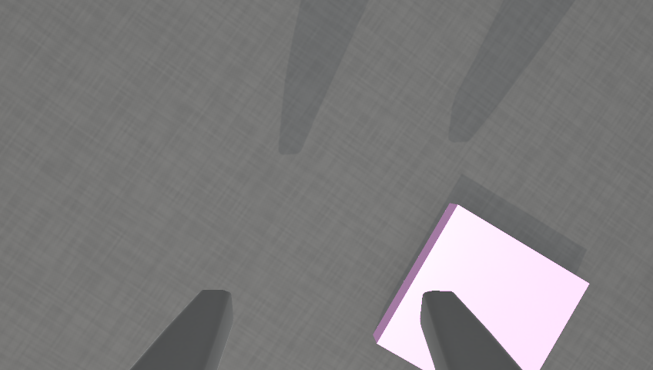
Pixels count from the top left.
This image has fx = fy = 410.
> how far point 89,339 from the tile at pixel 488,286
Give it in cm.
About 13.2 centimeters.
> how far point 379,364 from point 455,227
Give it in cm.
About 5.4 centimeters.
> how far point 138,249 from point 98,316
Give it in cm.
About 2.6 centimeters.
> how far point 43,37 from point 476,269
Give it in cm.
About 15.9 centimeters.
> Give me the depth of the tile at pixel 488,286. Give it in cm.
13.4 centimeters or so.
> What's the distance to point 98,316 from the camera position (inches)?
It's 5.3 inches away.
